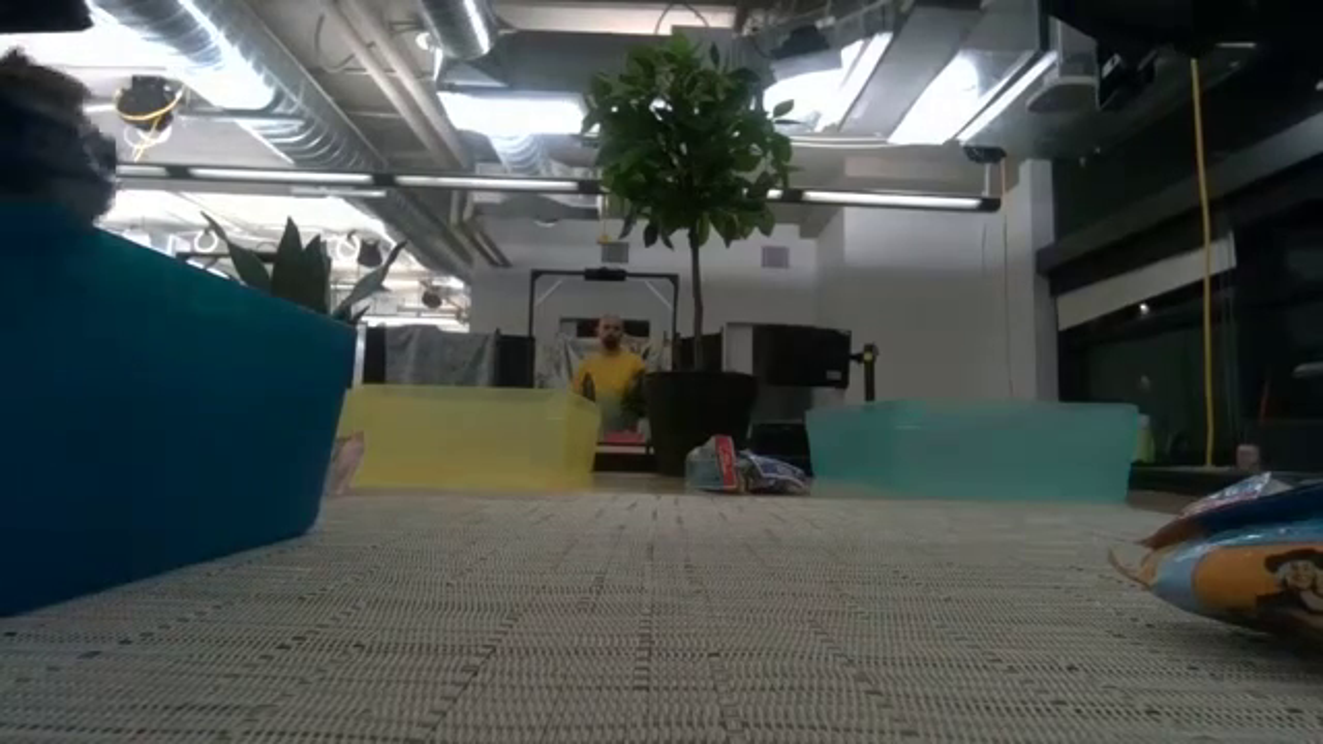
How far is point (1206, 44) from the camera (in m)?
0.412
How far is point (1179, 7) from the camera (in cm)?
38.1
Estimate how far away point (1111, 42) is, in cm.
42.4
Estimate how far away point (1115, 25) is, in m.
0.415
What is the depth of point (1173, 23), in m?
0.393
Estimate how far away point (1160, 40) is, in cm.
43.5
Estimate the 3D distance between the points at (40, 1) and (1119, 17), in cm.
53.4
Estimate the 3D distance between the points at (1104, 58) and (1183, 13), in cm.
11.3
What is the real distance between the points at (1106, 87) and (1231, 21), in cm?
10.1
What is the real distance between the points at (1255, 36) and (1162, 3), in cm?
7.4
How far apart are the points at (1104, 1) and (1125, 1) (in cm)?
1.0
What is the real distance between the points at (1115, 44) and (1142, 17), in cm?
2.7
